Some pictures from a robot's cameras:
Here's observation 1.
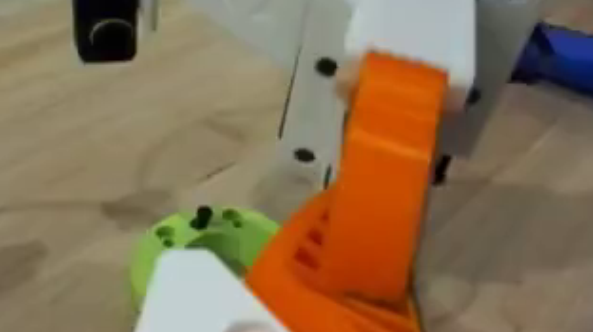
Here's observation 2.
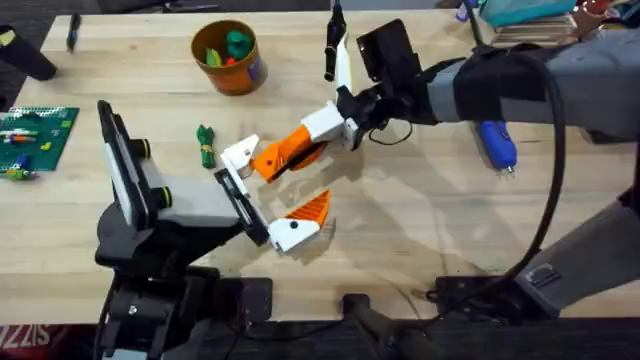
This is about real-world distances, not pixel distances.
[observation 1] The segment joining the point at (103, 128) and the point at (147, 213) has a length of 0.098 m.
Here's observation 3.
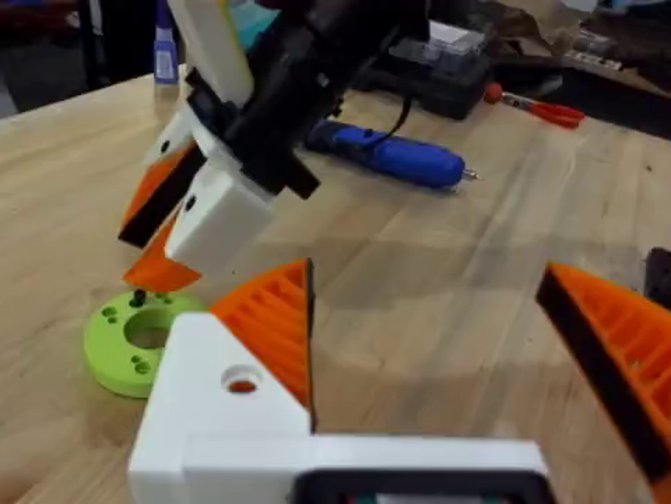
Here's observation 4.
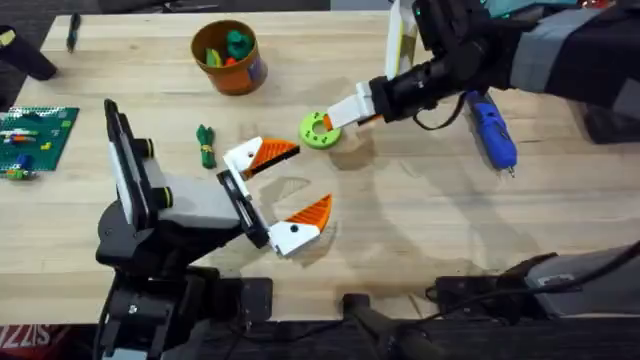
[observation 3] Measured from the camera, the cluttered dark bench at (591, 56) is 1.096 m away.
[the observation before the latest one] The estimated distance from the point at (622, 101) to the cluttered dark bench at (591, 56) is 0.157 m.
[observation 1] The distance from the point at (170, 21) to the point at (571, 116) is 0.361 m.
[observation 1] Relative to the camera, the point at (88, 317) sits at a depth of 0.361 m.
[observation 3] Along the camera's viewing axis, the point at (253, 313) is 0.140 m out.
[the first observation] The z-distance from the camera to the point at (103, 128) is 0.494 m.
